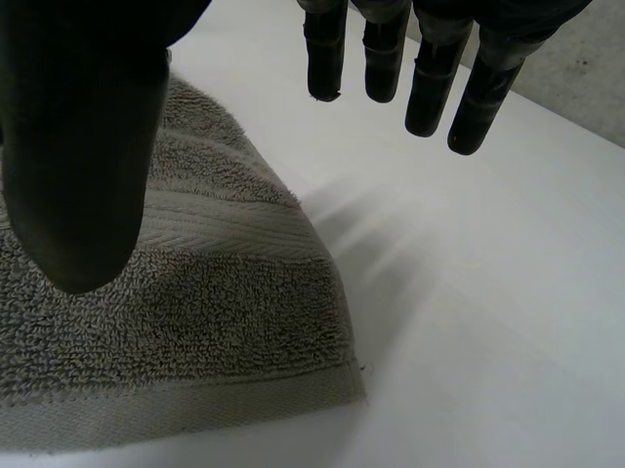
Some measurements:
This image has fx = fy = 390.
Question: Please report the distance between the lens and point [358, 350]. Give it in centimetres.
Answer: 17.5 centimetres

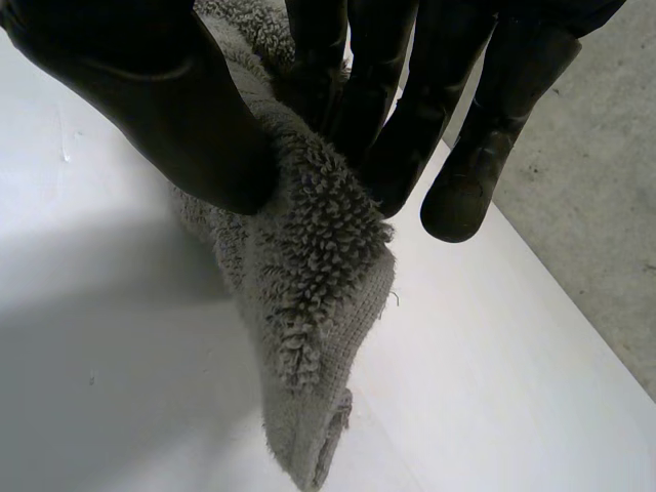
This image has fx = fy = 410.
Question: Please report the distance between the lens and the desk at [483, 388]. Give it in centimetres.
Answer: 26.5 centimetres

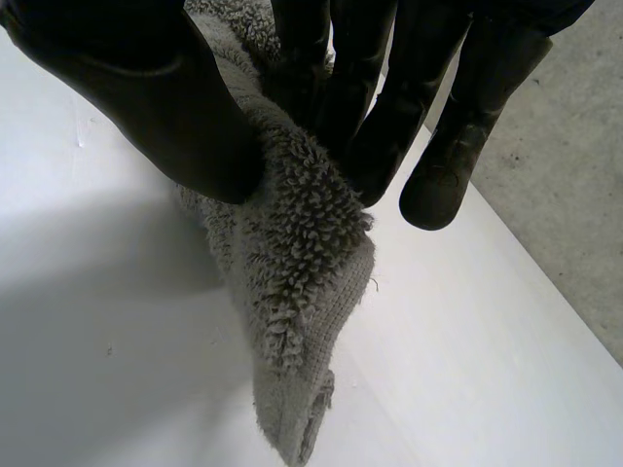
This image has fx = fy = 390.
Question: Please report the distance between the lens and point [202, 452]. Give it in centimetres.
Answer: 11.8 centimetres

